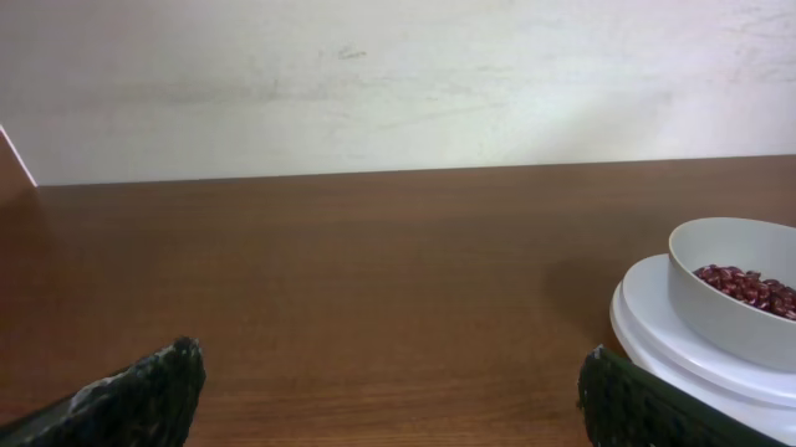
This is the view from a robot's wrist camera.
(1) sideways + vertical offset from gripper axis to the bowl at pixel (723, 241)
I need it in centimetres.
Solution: Right 25.0 cm; down 7.5 cm.
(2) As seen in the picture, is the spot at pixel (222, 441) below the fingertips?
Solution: Yes.
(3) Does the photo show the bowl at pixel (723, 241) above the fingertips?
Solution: Yes.
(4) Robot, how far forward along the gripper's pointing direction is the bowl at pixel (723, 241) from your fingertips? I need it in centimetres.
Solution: About 20.1 cm.
